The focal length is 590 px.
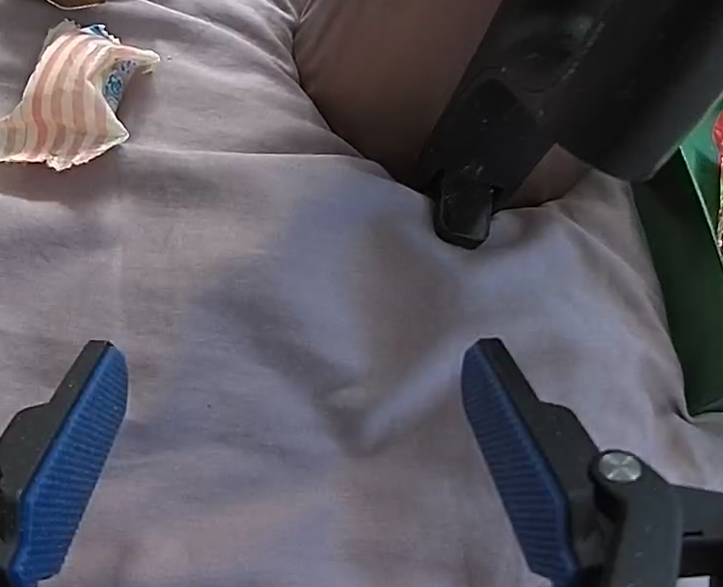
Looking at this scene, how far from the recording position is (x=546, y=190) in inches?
8.62

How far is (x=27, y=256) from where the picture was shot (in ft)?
0.478

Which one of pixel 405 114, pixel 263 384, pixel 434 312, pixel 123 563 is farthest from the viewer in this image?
pixel 405 114

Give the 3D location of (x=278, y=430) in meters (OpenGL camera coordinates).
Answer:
(-0.021, -0.036, -0.152)

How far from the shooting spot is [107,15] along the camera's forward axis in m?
0.190

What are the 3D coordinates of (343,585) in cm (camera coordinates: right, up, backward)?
(-0.3, -7.4, -13.6)

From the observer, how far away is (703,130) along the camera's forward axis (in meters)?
0.280

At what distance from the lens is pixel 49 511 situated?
0.251ft

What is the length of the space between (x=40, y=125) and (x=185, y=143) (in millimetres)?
48

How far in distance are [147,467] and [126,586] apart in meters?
0.031

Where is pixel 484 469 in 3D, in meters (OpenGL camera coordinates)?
(0.035, -0.050, -0.159)

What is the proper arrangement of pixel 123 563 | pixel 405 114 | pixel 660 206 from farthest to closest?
1. pixel 660 206
2. pixel 405 114
3. pixel 123 563

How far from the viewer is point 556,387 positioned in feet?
0.569

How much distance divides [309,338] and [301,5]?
0.543ft

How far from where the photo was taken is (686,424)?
0.618 feet

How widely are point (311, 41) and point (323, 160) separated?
69 mm

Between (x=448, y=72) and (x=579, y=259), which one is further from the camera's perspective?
(x=579, y=259)

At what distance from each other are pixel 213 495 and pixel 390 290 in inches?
3.05

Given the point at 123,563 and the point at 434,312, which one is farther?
the point at 434,312

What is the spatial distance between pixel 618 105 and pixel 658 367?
0.122 meters

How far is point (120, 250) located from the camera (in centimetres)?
15.5

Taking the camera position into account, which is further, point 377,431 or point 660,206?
point 660,206

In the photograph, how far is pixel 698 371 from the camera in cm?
19.2
